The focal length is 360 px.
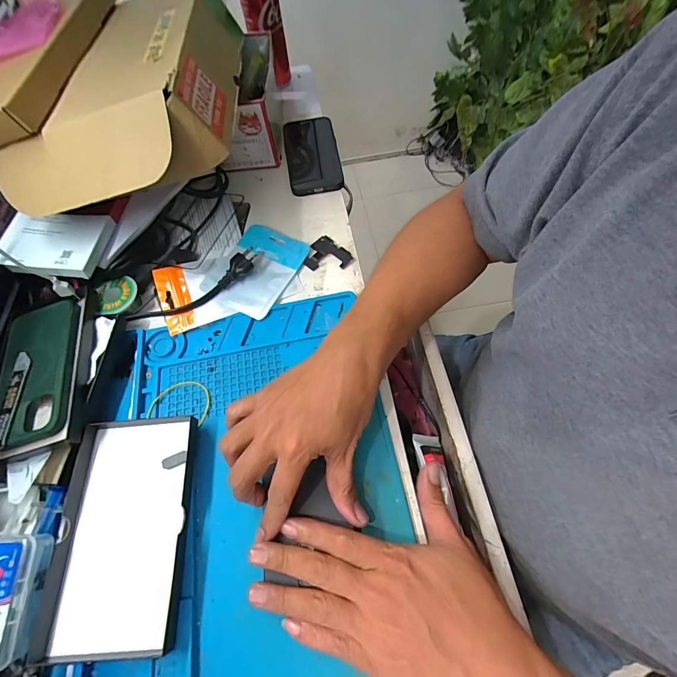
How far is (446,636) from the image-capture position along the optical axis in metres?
0.23

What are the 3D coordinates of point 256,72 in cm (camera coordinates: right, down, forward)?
(-12.7, -41.5, 55.5)

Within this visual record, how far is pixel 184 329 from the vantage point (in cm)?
40.2

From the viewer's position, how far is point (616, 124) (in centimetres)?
22.7

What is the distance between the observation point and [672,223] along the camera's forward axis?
0.638ft

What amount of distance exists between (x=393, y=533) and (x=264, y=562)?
10.7 centimetres

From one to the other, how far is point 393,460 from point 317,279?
22.3 cm

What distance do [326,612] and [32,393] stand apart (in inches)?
12.94

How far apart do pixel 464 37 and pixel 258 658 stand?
62.96 inches

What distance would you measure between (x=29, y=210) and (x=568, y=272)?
0.48 meters

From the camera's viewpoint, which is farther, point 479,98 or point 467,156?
point 467,156

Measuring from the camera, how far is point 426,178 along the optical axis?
1.54 metres

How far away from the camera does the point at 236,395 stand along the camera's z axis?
1.208ft

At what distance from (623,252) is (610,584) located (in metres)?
0.22

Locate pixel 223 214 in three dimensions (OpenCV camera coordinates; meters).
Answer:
(-0.155, -0.166, 0.478)

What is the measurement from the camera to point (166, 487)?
32.4cm

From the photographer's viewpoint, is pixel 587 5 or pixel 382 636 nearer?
pixel 382 636

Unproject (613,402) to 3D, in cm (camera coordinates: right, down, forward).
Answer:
(17.5, 4.0, 22.6)

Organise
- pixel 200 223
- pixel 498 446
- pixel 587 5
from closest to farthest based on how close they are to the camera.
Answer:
pixel 498 446 < pixel 200 223 < pixel 587 5

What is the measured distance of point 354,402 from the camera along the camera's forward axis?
11.06 inches

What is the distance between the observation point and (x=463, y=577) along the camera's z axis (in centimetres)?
25.1

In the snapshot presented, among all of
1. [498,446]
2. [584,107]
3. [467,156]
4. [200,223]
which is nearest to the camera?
[584,107]

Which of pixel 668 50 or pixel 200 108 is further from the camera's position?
pixel 200 108
